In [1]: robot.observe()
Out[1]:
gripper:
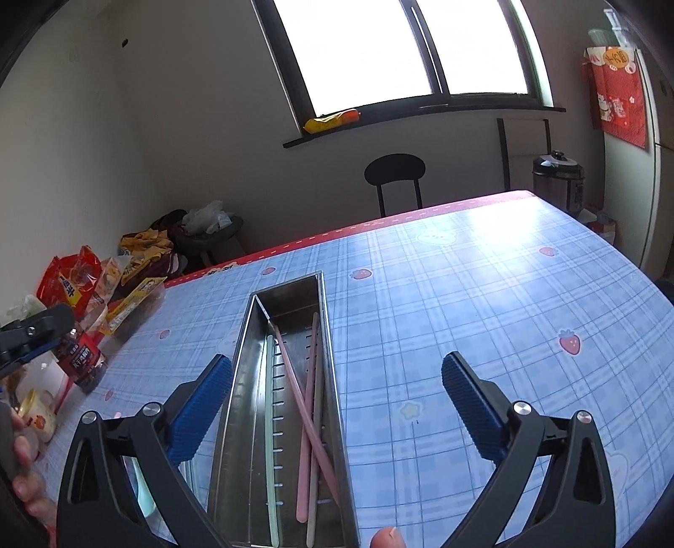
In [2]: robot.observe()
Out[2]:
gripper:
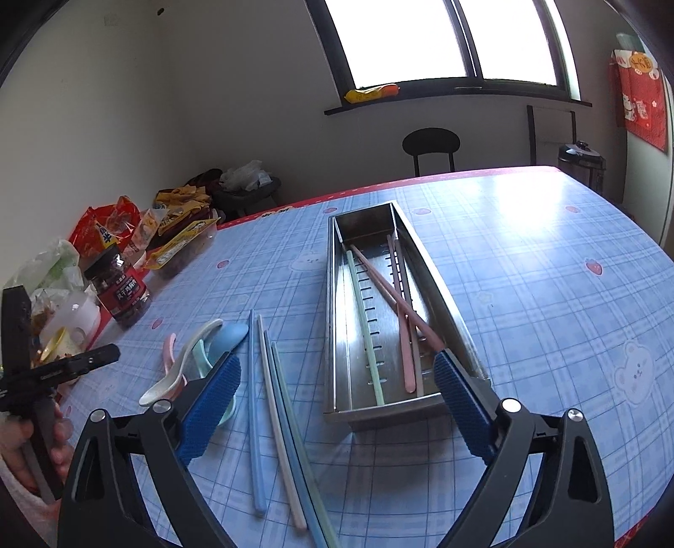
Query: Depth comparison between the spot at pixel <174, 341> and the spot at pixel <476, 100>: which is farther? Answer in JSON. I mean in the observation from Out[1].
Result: {"result": "spot at pixel <476, 100>"}
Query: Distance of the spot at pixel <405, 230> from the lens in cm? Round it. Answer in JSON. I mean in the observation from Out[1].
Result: {"result_cm": 43}
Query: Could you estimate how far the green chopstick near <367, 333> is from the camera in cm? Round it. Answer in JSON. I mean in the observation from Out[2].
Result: {"result_cm": 22}
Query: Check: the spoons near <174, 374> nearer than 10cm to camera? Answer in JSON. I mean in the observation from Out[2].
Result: {"result": false}
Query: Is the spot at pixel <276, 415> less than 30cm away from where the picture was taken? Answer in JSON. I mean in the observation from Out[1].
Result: {"result": true}
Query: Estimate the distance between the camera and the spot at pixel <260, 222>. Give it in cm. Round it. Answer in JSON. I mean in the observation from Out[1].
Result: {"result_cm": 124}
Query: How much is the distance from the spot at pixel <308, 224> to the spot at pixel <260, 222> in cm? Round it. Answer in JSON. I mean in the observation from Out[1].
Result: {"result_cm": 25}
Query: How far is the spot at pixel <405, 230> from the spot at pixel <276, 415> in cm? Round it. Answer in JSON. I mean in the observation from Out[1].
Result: {"result_cm": 35}
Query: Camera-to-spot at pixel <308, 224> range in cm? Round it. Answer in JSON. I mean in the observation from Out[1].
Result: {"result_cm": 124}
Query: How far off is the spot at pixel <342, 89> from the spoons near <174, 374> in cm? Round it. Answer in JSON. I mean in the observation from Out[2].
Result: {"result_cm": 128}
